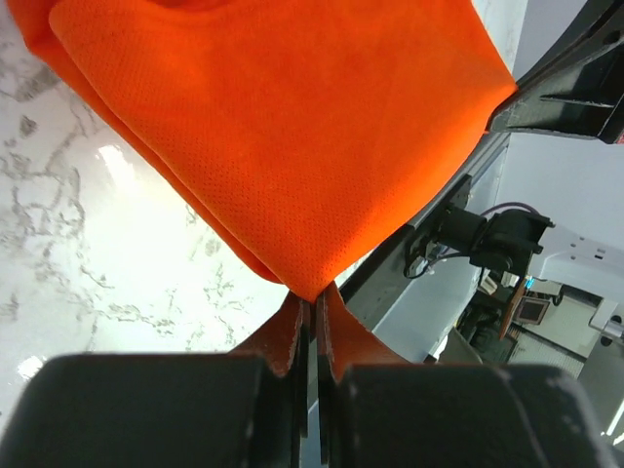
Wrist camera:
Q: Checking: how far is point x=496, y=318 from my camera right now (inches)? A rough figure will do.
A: 140
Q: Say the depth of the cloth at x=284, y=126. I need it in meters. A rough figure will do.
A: 0.14
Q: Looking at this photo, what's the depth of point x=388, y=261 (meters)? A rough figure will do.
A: 0.51
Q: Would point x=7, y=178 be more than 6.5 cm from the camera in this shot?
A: yes
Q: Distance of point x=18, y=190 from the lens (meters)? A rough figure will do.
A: 0.16
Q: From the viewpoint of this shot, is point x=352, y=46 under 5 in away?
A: no
